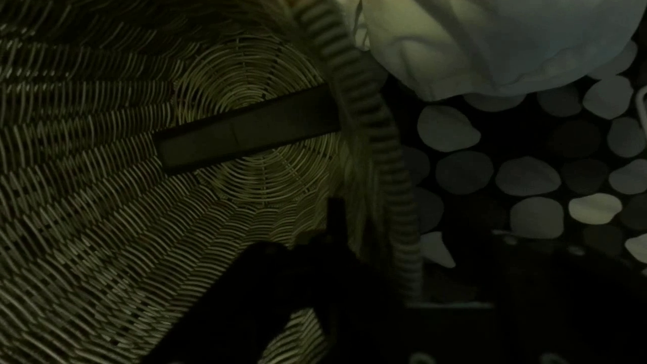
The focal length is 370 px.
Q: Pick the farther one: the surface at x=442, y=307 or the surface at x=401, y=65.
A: It's the surface at x=401, y=65.
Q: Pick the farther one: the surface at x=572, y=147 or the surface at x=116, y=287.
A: It's the surface at x=572, y=147.
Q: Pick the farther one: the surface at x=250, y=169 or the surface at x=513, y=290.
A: It's the surface at x=250, y=169.
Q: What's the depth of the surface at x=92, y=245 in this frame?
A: 11.8 inches from the camera.
